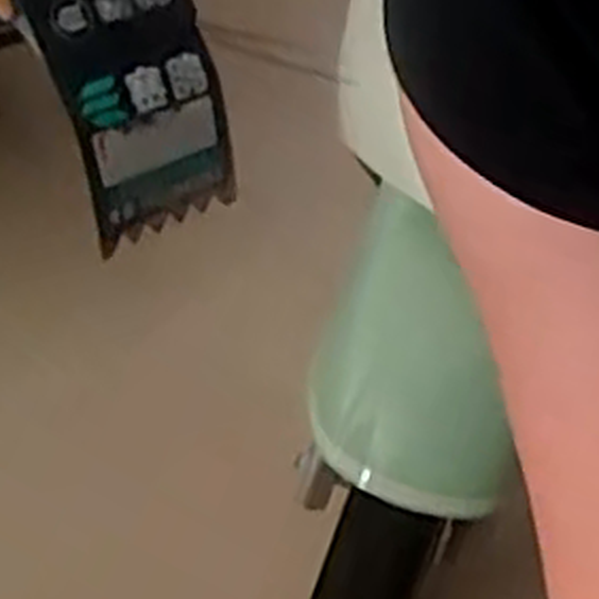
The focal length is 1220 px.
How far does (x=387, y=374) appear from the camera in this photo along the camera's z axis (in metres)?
0.98

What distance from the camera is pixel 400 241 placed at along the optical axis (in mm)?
999

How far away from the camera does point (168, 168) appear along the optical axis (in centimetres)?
150.7

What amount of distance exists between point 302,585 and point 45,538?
551 millimetres

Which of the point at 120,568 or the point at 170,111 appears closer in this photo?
the point at 170,111

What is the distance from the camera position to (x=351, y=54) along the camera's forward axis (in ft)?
3.48

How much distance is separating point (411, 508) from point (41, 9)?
30.29 inches

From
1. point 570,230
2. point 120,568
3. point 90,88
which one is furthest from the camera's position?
point 120,568

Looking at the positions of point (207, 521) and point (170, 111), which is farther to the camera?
point (207, 521)

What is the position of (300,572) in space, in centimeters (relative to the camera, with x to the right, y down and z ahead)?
(0.1, 48.3, 214.1)

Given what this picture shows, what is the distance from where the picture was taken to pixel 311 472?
1.16 m

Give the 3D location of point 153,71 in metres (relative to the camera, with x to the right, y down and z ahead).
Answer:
(-0.172, -0.271, 1.500)

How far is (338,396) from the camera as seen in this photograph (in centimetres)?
98.5

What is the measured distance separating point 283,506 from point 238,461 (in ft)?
0.42

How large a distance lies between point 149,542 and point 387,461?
103.1 centimetres

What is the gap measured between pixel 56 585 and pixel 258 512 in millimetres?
449

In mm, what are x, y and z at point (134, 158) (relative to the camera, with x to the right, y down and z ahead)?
(-193, -166, 1478)

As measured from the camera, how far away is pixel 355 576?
1.00m

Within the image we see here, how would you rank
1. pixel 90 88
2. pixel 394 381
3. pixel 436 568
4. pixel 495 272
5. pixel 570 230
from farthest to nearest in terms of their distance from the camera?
1. pixel 90 88
2. pixel 436 568
3. pixel 394 381
4. pixel 495 272
5. pixel 570 230

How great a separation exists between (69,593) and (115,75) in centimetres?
75.1

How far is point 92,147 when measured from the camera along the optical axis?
1439mm

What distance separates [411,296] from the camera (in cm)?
99.1
